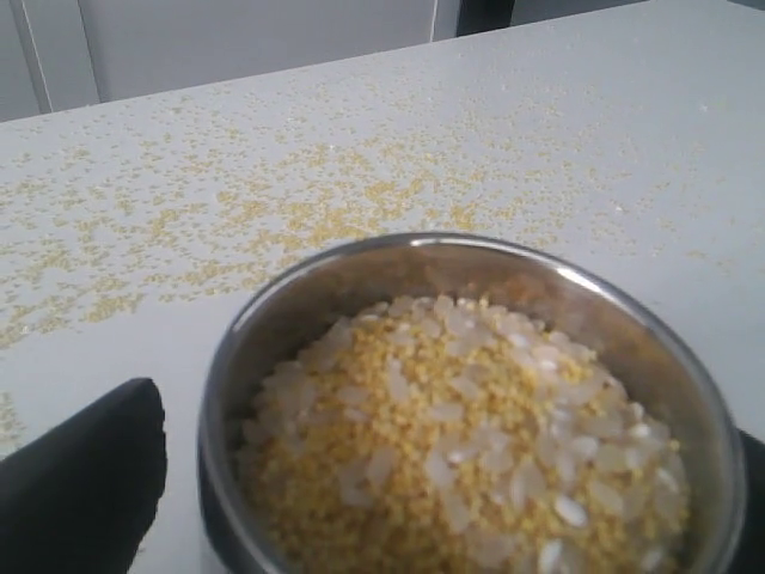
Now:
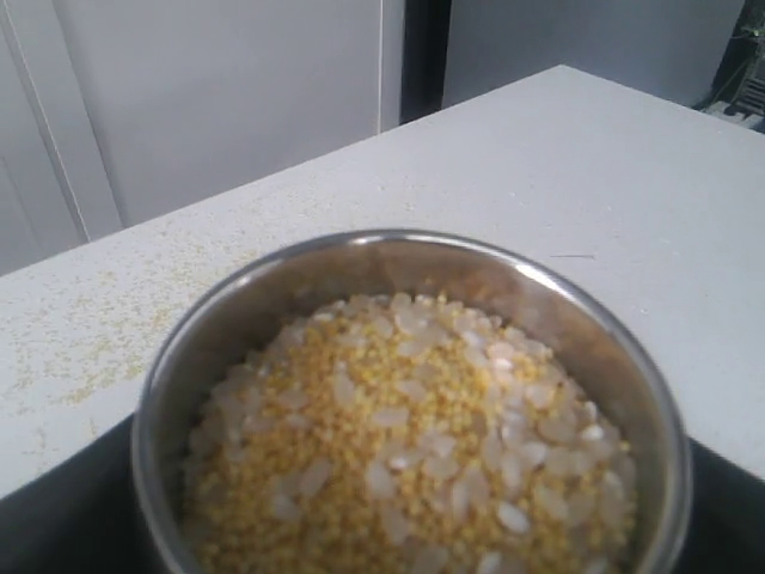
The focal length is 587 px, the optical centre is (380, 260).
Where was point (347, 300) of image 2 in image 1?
moved
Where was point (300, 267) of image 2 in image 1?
moved
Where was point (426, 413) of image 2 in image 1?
moved
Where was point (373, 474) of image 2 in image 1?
moved
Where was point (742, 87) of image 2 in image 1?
out of view
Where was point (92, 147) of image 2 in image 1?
[82, 57]
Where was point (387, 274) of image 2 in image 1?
moved
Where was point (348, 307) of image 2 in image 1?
moved
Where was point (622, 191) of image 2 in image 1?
out of view
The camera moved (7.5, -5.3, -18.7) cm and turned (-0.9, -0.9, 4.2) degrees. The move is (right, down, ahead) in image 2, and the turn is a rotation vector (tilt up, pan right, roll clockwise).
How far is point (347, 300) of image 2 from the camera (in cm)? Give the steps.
In image 1: it moved, so can't triangulate
Depth by eye ≈ 10.9 cm
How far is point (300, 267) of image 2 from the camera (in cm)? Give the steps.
In image 1: it moved, so can't triangulate
Depth by eye ≈ 10.4 cm
